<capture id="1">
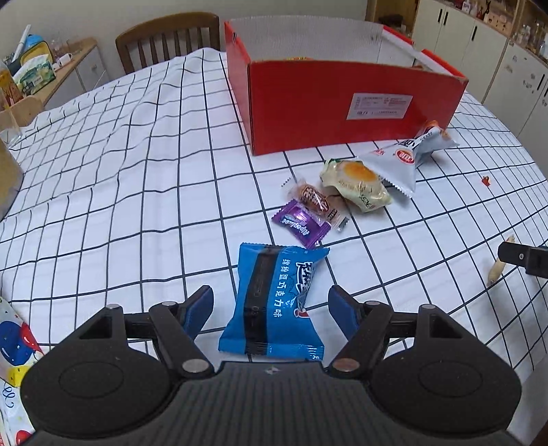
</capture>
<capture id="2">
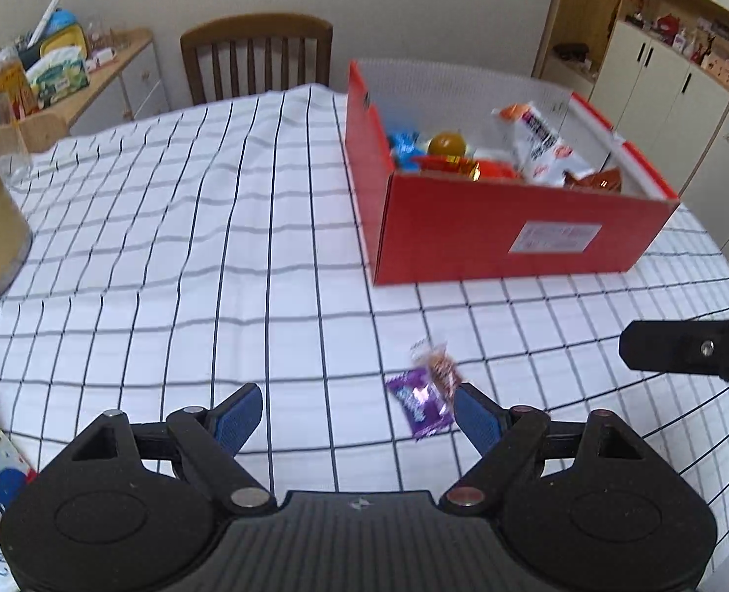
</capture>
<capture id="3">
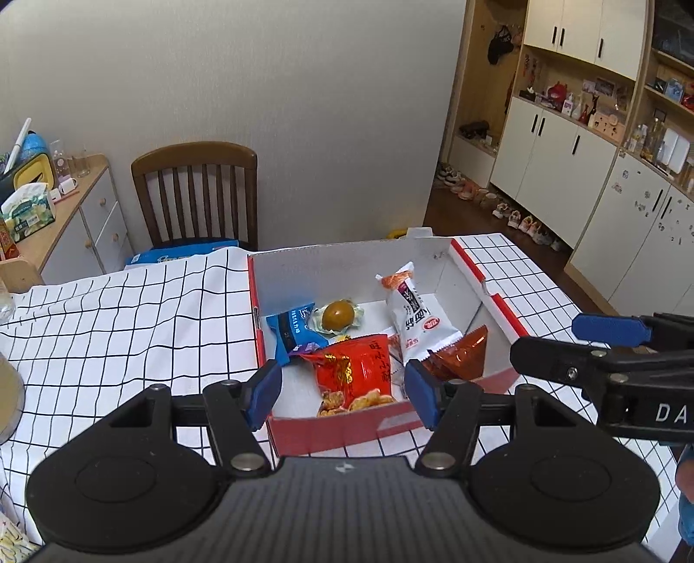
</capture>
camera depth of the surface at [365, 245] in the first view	21 cm.
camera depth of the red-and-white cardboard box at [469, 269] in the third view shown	40 cm.
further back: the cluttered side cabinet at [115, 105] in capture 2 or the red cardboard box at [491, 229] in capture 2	The cluttered side cabinet.
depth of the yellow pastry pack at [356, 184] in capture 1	20 cm.
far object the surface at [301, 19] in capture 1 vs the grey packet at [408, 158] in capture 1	The surface at [301, 19] in capture 1.
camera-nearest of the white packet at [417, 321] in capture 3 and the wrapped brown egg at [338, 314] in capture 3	The white packet.
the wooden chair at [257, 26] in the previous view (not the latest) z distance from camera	78 cm.
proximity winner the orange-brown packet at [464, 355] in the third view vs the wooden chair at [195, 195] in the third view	The orange-brown packet.
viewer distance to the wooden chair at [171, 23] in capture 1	71 cm.
